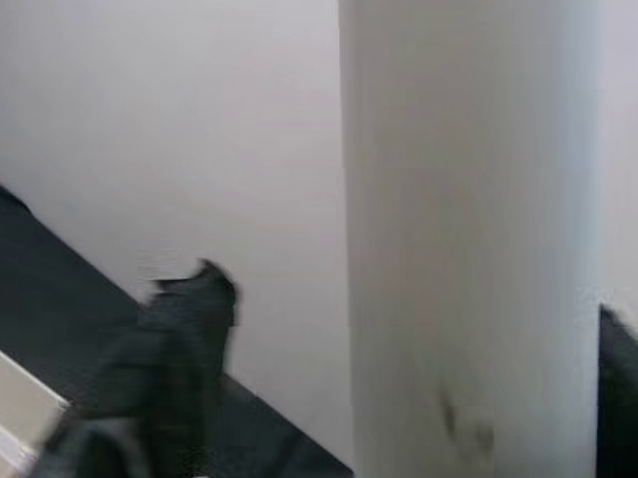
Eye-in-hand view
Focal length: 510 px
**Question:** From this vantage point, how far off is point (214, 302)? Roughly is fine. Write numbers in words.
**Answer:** eighty-eight millimetres

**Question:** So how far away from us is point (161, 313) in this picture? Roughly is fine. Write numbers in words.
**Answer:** seventy-eight millimetres

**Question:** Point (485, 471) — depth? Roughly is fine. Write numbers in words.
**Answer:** sixty-one millimetres

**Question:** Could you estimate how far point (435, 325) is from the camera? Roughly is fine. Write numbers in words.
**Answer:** sixty-two millimetres

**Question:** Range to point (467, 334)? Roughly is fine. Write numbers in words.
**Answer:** sixty-one millimetres

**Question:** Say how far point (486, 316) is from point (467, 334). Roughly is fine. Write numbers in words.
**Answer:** three millimetres

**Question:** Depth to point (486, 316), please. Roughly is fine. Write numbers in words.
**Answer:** sixty millimetres

